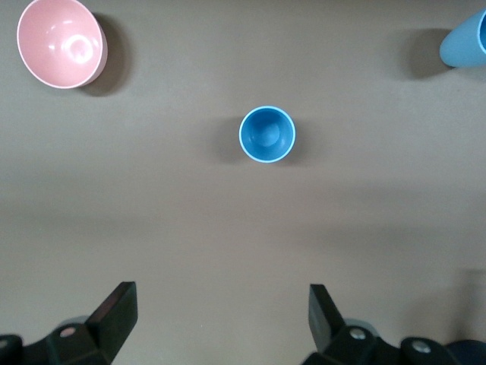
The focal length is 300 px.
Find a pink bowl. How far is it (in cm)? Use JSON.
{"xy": [61, 41], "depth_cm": 48.6}
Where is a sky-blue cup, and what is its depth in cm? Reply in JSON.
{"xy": [267, 128], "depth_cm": 51.2}
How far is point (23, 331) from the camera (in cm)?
62.6
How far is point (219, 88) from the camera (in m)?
0.505
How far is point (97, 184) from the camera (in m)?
0.550
